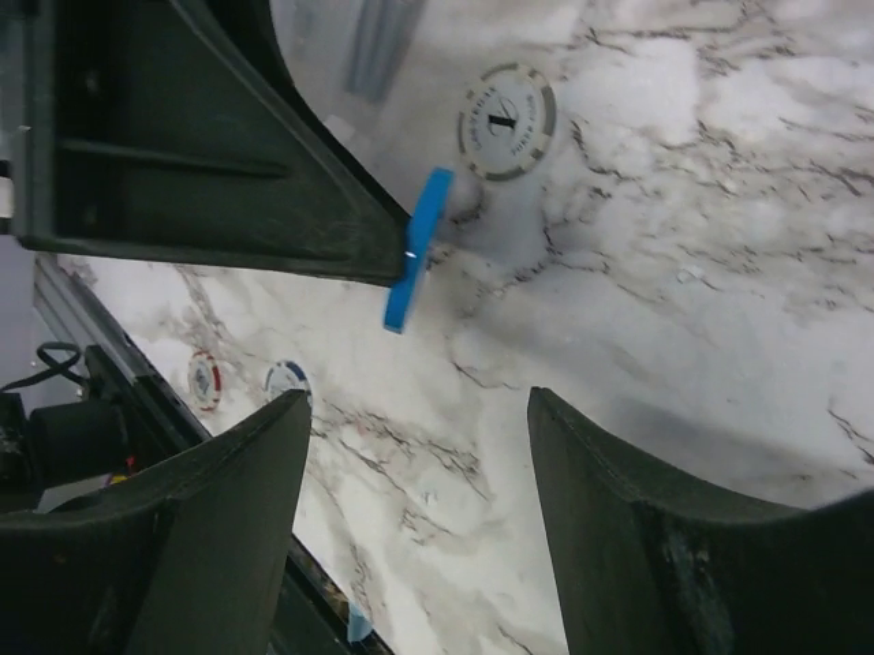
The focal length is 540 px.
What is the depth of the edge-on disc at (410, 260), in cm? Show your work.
Physical span ≈ 4.6 cm
Edge pixels: (388, 329), (442, 168)
Apparent span = √((442 − 388)² + (329 − 168)²) = 170 px
Depth = focal length × physical span / apparent span = 540 × 4.6 / 170 = 14.6 cm
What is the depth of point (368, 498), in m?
0.26
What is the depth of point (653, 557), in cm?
6.3
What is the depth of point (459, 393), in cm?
21.6
